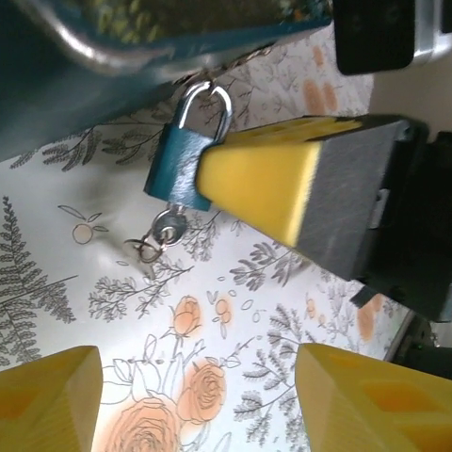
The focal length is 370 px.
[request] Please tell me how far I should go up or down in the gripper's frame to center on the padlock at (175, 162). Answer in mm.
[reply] Shift 39mm up.
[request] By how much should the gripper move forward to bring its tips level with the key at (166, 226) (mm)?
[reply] That'd be 47mm.
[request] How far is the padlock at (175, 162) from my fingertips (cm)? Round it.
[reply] Distance is 6cm.
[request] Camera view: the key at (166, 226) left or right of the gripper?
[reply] Going by the photo, left.
